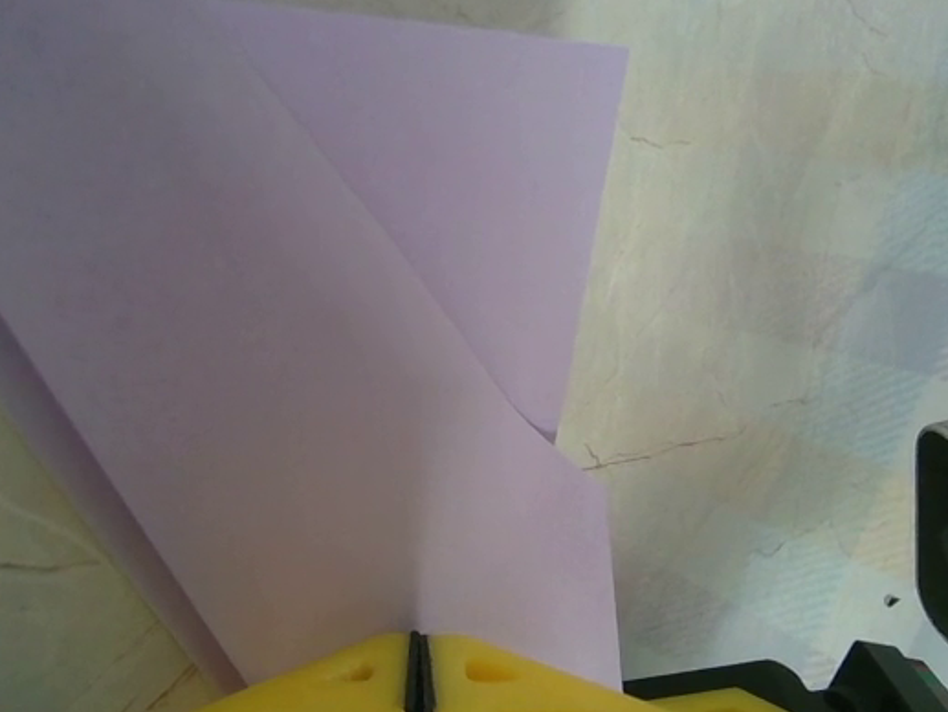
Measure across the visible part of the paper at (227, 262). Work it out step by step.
Physical span ≈ 6.5 cm
Opposite edges: (224, 650), (230, 8)
Span in pixels = √((230 − 224)² + (650 − 8)²) = 642 px
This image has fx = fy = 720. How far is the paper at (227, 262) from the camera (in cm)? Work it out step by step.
Distance = focal length × physical span ÷ span in pixels = 720 × 6.5 ÷ 642 = 7.3 cm
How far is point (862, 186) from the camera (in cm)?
17.0
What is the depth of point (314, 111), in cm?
6.9
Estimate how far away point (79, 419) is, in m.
0.063
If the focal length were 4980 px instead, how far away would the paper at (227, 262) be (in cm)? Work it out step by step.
Distance = focal length × physical span ÷ span in pixels = 4980 × 6.5 ÷ 642 = 50.4 cm
